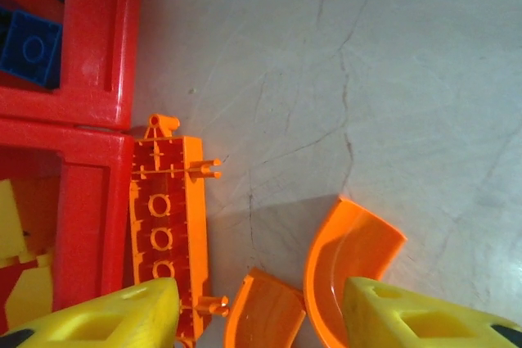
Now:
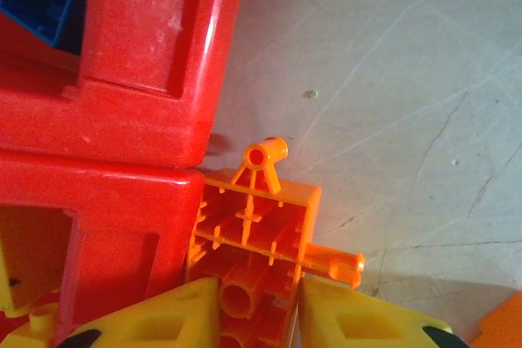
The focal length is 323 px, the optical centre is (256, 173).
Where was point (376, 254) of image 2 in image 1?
[246, 173]
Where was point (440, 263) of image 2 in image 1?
[279, 168]
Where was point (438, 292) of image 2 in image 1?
[283, 186]
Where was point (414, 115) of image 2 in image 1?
[245, 90]
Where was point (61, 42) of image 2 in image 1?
[48, 81]
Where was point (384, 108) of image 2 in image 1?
[230, 90]
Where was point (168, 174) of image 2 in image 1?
[112, 134]
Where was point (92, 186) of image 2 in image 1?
[70, 137]
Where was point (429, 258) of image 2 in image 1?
[273, 166]
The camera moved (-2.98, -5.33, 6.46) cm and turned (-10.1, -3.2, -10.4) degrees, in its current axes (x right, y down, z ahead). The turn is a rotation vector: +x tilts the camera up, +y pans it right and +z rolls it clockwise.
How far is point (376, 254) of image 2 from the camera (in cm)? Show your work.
Same point in image 1: (246, 173)
Lens distortion: small
Without the rotation = (246, 173) rotated by (10.1, 3.2, 10.4) degrees = (269, 116)
Shift in y = 116 − 254 = -138 px
Pixels from centre = 116 − 173 = -57 px
Depth = (focal length × move down − pixels from centre × move ahead) ÷ shift = (323 × (-5.33) − (-57) × 6.46) ÷ (-138) = (-1721.59 − (-368.22)) ÷ (-138) = -1353.37 ÷ (-138) = 9.8 cm
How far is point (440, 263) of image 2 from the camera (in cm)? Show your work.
Same point in image 1: (279, 168)
Lens distortion: small
Without the rotation = (279, 168) rotated by (10.1, 3.2, 10.4) degrees = (304, 116)
Shift in y = 116 − 263 = -147 px
Pixels from centre = 116 − 173 = -57 px
Depth = (focal length × move down − pixels from centre × move ahead) ÷ shift = (323 × (-5.33) − (-57) × 6.46) ÷ (-147) = (-1721.59 − (-368.22)) ÷ (-147) = -1353.37 ÷ (-147) = 9.2 cm
